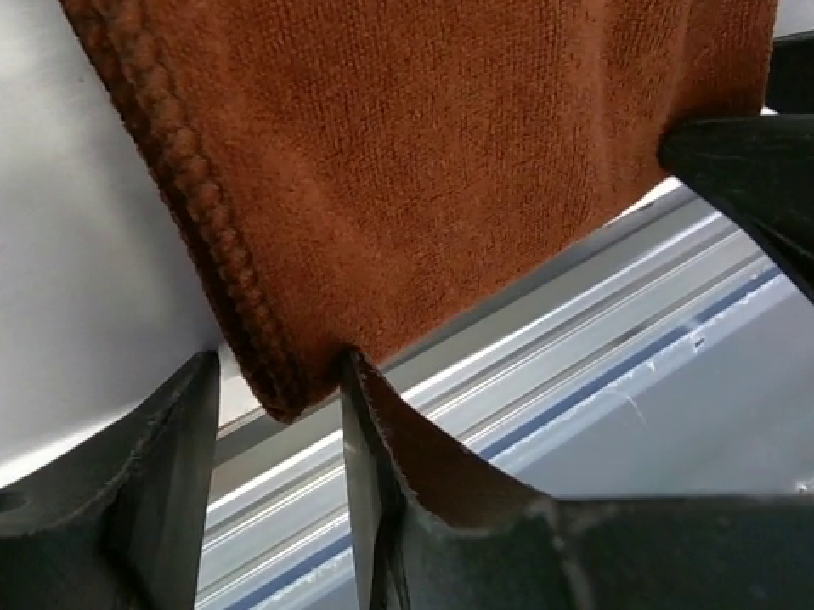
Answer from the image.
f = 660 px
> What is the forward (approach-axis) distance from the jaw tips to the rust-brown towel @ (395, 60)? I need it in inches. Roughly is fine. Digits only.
1
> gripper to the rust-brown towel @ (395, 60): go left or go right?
right
